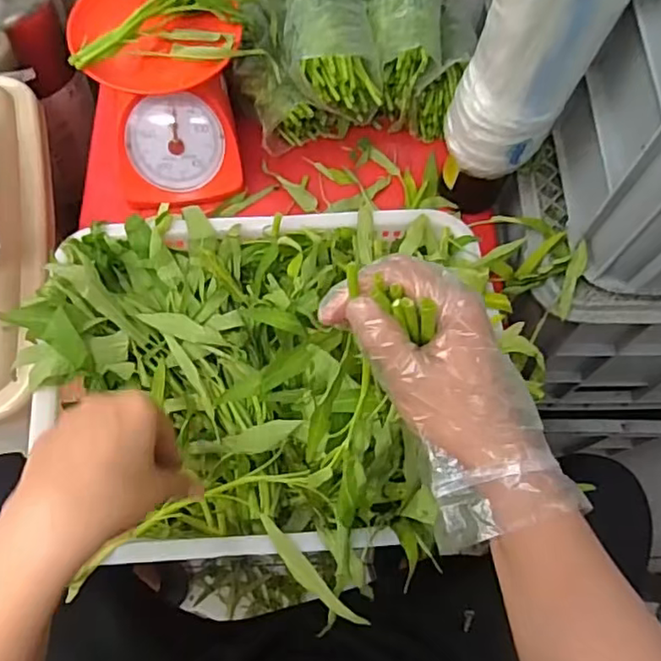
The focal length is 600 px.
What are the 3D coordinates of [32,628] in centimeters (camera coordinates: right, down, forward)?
(-15.7, 15.6, 29.6)

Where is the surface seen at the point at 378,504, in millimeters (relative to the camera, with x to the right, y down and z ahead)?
(36, 136, 464)

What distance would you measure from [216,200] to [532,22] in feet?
1.186

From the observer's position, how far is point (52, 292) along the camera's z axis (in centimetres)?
50.9

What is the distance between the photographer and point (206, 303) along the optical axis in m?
0.530

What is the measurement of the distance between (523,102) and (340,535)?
40.8 cm

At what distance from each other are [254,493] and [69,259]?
269 millimetres

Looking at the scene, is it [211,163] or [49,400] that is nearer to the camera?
[49,400]

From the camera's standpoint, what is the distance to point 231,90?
718 millimetres

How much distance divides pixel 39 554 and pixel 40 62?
725mm

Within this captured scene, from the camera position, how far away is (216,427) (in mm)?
502

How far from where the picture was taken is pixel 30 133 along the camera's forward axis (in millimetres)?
727

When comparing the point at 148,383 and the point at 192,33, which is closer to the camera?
the point at 148,383

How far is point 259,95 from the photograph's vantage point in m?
0.690

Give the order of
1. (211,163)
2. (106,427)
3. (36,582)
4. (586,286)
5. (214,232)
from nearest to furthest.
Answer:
(36,582), (106,427), (214,232), (586,286), (211,163)

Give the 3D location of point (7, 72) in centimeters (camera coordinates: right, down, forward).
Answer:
(-43.2, -34.2, 78.9)

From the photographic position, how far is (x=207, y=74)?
598 millimetres

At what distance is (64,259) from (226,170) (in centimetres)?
23.0

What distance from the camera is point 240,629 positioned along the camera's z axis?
0.595 m

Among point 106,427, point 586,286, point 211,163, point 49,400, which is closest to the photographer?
point 106,427

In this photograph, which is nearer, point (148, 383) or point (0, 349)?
point (148, 383)

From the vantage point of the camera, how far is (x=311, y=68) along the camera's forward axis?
0.660m

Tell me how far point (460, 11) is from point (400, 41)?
12.8cm
